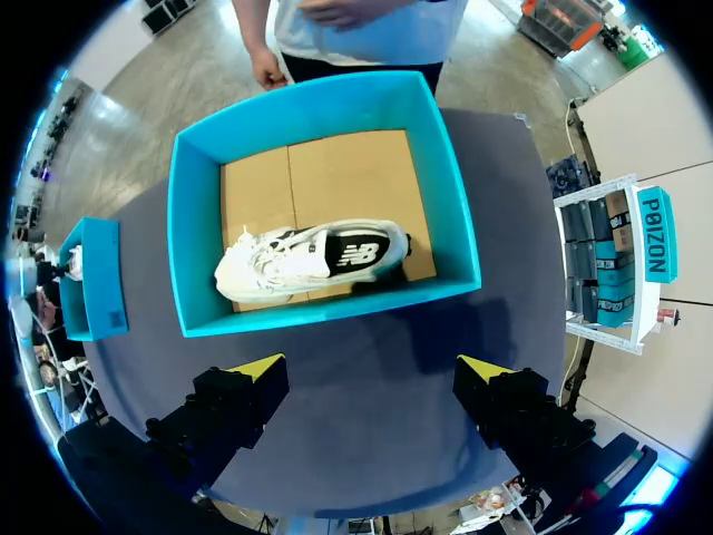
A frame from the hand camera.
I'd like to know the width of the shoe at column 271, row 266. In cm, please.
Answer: 7.1
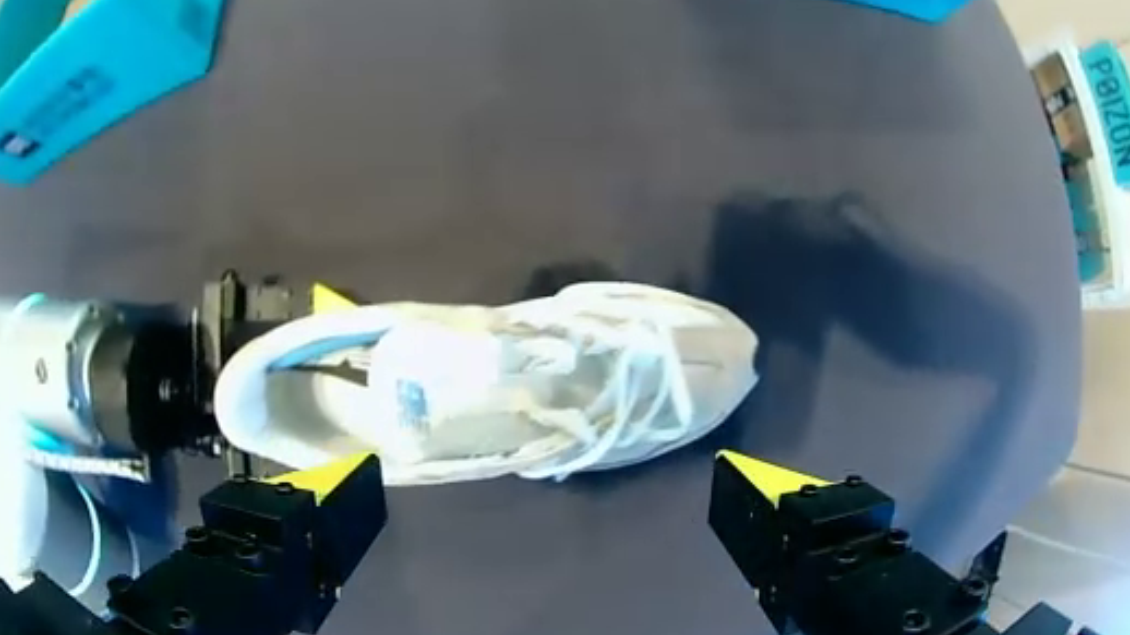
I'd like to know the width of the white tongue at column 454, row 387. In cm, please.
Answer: 8.7
